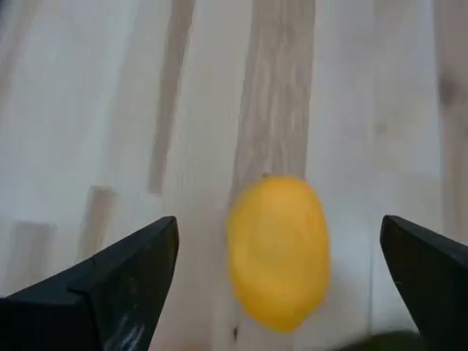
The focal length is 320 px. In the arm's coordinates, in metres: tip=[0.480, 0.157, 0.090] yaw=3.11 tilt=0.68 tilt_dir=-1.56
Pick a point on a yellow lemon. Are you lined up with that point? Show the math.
Yellow lemon: pixel (279, 252)
Going straight down, the gripper lands at: (276, 243)
Gap right in the image: about 0.001 m
Gap up in the image: about -0.004 m
Image right, in the arm's axes = (cos(yaw), sin(yaw)) = (cos(3.11), sin(3.11)) = (-1.000, 0.032)
Image up, in the arm's axes = (-sin(yaw), cos(yaw)) = (-0.032, -1.000)
Move = gap right * image right + gap up * image up = 0.001 * (-1.000, 0.032) + (-0.004) * (-0.032, -1.000) = (-0.001, 0.004) m
Goal = tip + move = (0.480, 0.157) + (-0.001, 0.004) = (0.479, 0.161) m
Length of the move = sqrt((-0.001)^2 + 0.004^2) = 0.004 m
Lined up (within 0.02 m)? 0.004 < 0.02, so yes
